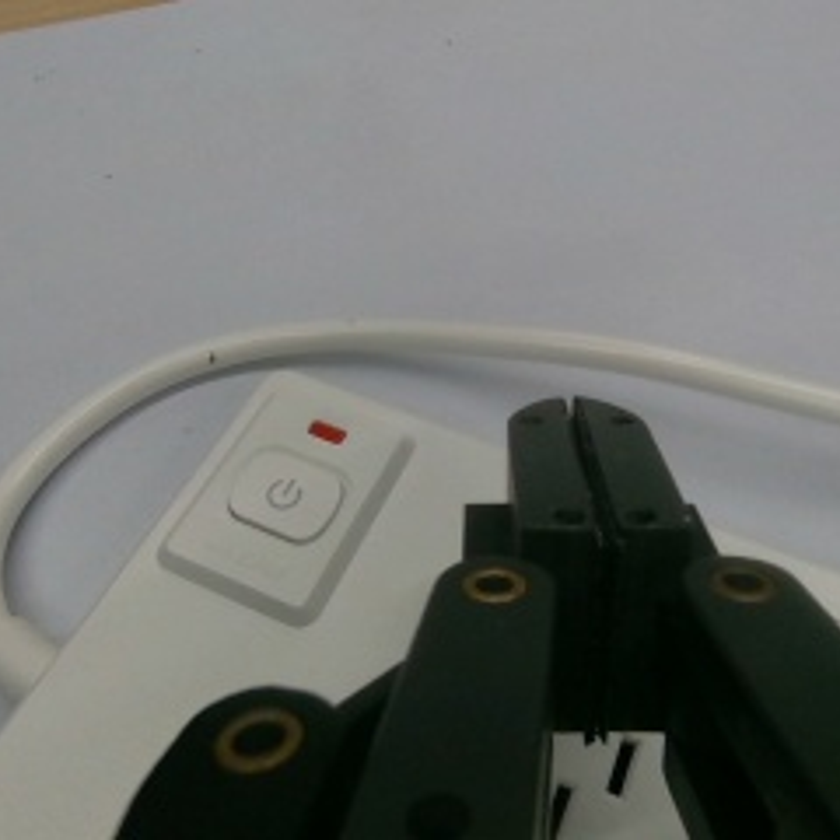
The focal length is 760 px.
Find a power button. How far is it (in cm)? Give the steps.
Pixel: (285, 498)
Edge pixels: (238, 475), (335, 516)
Size in pixels = √((335 - 238)² + (516 - 475)²) = 105 px
Actual size ≈ 1.8 cm
Depth = focal length × actual size / size in pixels = 760 × 1.8 / 105 = 13.0 cm
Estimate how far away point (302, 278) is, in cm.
19.3
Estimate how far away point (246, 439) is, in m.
0.134
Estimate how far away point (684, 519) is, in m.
0.078
